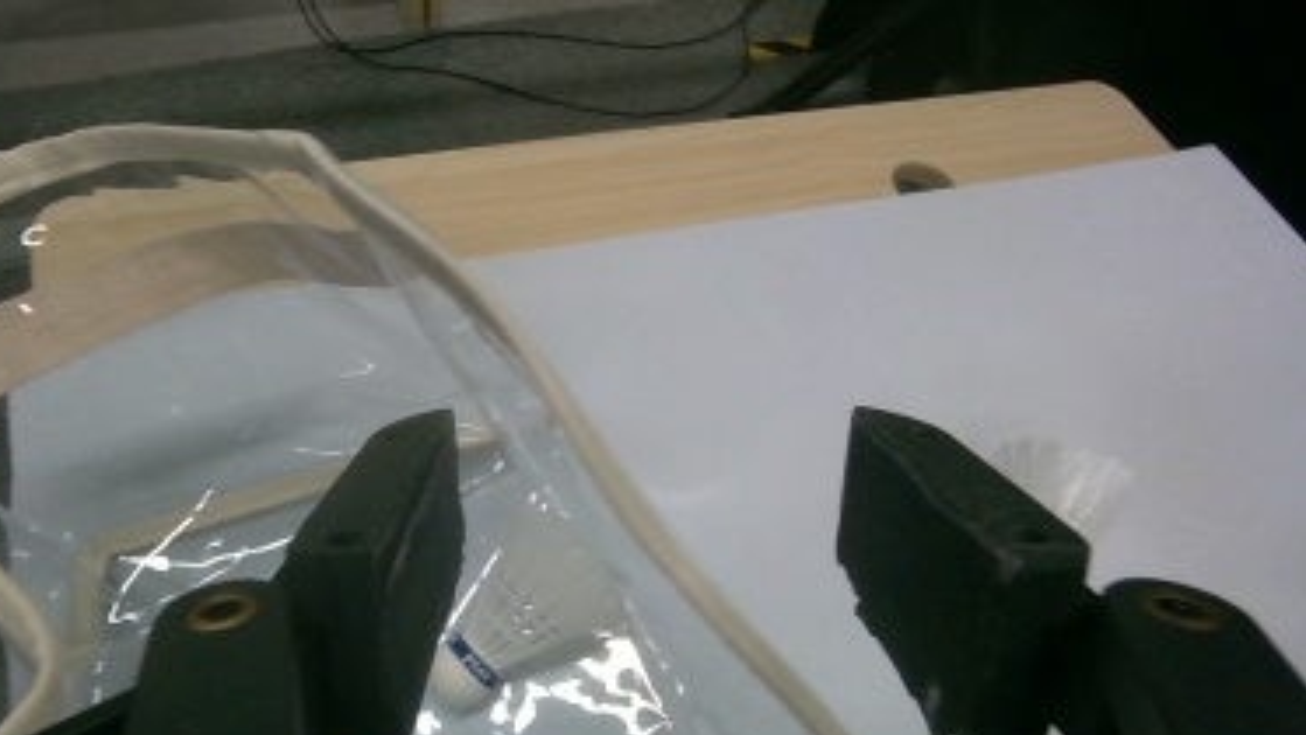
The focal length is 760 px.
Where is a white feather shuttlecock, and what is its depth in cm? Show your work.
Location: (1076, 481)
Opposite edges: (1021, 439), (1116, 510)
Span in pixels = sqrt((1116 - 1021)^2 + (510 - 439)^2) = 119 px
Physical span: about 5.2 cm
Depth = focal length * physical span / span in pixels = 760 * 5.2 / 119 = 33.2 cm
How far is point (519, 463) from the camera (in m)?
0.351
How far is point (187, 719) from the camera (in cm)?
5.6
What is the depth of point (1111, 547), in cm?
38.7
